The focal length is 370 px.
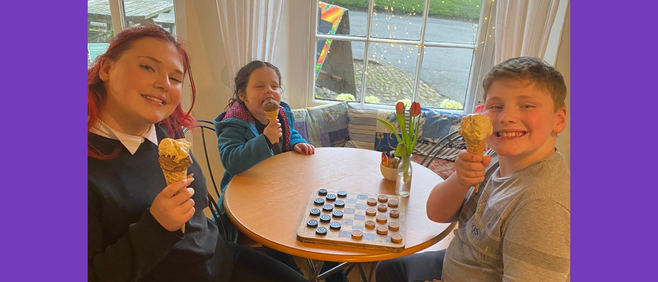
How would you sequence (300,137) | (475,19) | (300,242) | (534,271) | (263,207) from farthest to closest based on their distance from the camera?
(475,19) → (300,137) → (263,207) → (300,242) → (534,271)

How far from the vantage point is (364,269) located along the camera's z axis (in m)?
2.62

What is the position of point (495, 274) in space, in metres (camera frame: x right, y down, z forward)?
(0.52, 0.42, 1.15)

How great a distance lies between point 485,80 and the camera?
121 cm

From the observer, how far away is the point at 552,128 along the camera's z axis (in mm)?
1098

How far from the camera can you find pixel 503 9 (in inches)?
105

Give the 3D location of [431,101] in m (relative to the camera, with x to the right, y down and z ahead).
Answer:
(0.93, -0.36, 3.32)

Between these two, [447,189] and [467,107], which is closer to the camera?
[447,189]

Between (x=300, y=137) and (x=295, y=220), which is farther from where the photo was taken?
(x=300, y=137)

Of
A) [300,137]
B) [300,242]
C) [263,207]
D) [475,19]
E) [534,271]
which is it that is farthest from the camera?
[475,19]

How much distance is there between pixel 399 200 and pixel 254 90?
3.36ft

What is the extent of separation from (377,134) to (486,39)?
46.8 inches

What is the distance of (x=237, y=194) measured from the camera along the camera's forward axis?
63.1 inches

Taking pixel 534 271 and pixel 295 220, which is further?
pixel 295 220

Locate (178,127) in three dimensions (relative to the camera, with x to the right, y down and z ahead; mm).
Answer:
(-607, -56, 1478)

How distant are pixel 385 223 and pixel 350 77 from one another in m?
2.13

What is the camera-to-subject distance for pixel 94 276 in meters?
1.03

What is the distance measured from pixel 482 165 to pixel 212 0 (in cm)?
233

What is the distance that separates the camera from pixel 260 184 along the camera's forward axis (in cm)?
171

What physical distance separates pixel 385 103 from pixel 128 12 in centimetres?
213

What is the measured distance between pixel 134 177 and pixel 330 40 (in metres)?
2.36

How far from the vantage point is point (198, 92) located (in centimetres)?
292

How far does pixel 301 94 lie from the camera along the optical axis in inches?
131
